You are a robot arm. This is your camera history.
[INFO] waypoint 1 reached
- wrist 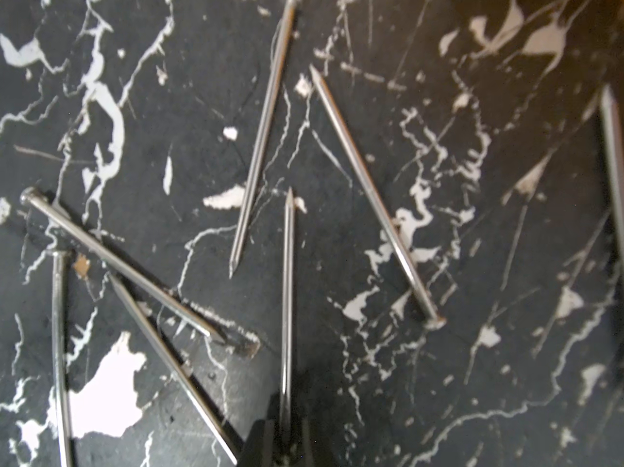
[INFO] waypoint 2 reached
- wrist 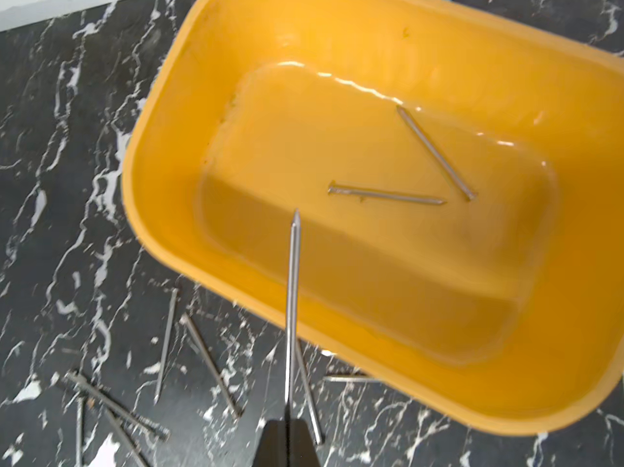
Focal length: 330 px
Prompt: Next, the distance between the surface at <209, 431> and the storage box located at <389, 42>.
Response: Roughly 251 millimetres.

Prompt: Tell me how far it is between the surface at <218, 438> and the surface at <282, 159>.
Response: Roughly 181 millimetres.

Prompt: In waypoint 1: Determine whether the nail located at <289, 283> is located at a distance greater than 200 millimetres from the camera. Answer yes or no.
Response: No.

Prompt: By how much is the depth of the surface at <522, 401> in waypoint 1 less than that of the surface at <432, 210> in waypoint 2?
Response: 123 millimetres.

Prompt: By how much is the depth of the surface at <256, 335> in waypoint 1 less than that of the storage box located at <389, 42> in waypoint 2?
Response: 98 millimetres.

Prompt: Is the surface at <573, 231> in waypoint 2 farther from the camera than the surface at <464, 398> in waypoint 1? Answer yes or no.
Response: Yes.

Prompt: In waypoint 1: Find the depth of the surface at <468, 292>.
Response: Roughly 94 millimetres.

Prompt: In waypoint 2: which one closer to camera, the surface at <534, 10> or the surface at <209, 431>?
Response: The surface at <209, 431>.

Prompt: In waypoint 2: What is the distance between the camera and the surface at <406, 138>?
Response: Roughly 225 millimetres.

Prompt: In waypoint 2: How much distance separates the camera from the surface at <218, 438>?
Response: Roughly 206 millimetres.

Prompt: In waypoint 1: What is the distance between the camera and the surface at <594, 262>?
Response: Roughly 93 millimetres.

